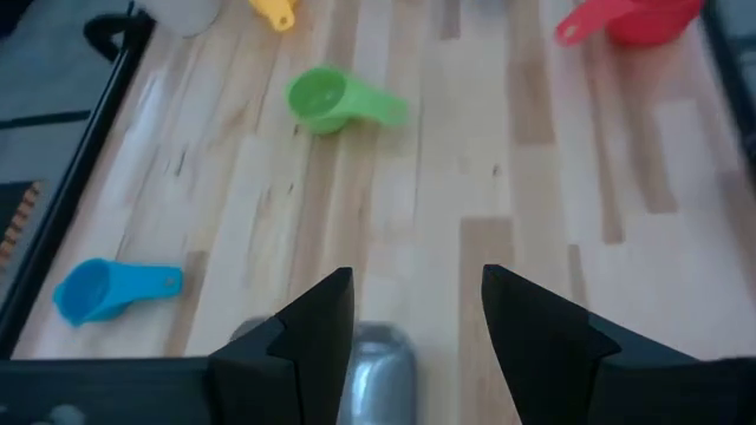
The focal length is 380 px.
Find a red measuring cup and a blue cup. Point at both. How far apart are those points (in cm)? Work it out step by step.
Red measuring cup: at (644, 23), depth ~ 35.5 cm
Blue cup: at (106, 283), depth ~ 41.7 cm
Difference in the image plane ~ 60.6 cm
Depth difference = 41.7 - 35.5 = 6.2 cm
Distance = sqrt(difference in the image plane**2 + depth difference**2) = sqrt(60.6**2 + 6.2**2) = 60.9 cm
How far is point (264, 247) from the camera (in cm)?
39.9
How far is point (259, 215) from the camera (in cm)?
41.7
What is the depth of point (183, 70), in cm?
55.3
